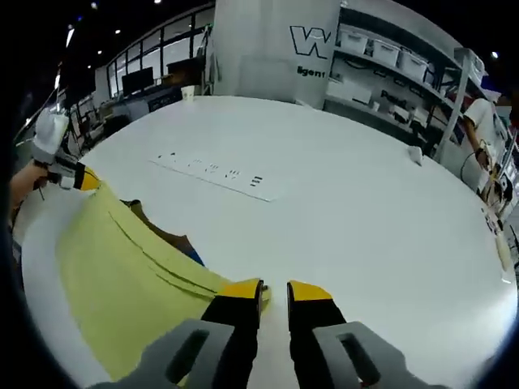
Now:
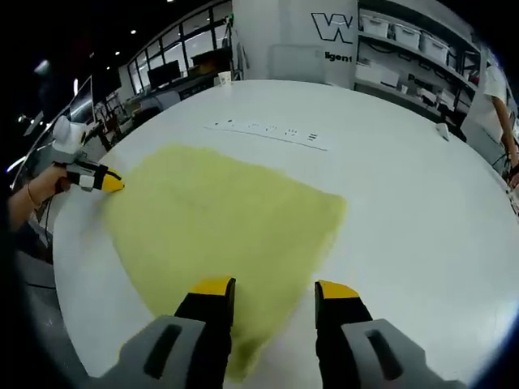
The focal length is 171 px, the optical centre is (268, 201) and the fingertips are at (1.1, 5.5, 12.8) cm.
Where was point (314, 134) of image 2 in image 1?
[259, 176]
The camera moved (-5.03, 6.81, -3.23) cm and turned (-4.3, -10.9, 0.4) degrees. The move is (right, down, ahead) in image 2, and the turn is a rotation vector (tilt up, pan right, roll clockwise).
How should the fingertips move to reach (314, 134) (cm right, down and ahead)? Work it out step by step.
Match in image 1: (259, 176)
Lens distortion: too large to triangulate
Depth ≈ 30.5 cm
Right of the camera ≈ 9.0 cm
Down from the camera ≈ -13.1 cm
Offset = (right, down, depth) − fingertips = (9.0, -13.1, 30.5) − (1.1, 5.5, 12.8) = (7.9, -18.6, 17.7) cm
Would the fingertips close on that exact spot? no
